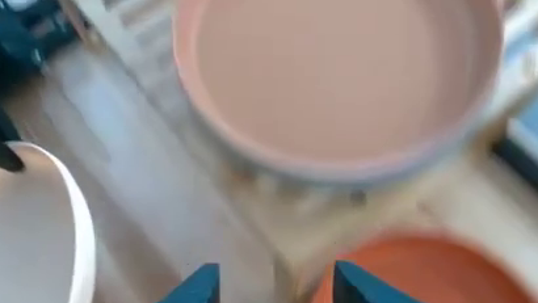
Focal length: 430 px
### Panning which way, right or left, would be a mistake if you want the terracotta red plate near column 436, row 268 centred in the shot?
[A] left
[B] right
A

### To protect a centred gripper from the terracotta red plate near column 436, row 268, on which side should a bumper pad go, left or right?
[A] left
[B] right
B

